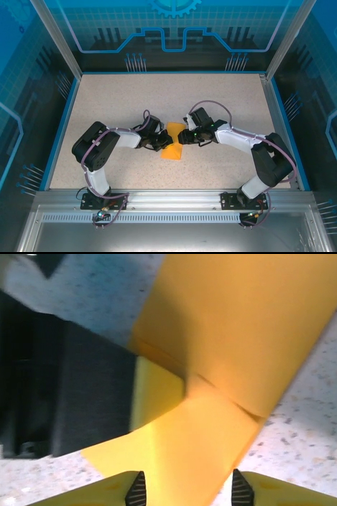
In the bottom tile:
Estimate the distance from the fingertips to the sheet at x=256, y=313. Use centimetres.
9.0

